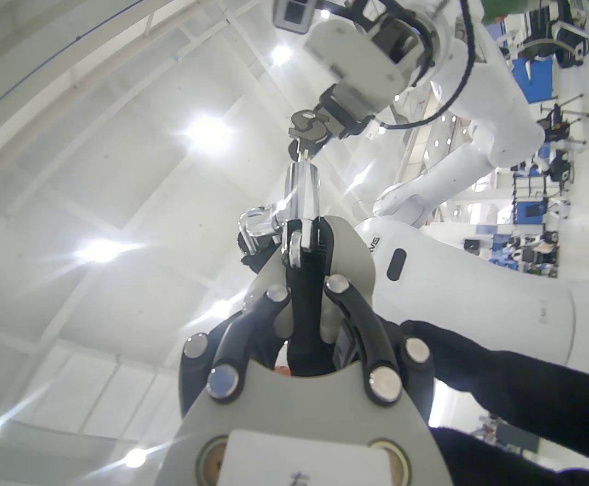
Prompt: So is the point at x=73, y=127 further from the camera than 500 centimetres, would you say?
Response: No.

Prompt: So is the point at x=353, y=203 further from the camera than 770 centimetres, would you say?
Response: No.

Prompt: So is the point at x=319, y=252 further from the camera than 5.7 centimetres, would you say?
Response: Yes.

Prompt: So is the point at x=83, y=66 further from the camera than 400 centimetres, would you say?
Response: No.

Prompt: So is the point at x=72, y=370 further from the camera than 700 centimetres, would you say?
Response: No.

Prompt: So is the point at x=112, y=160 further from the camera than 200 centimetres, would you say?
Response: Yes.

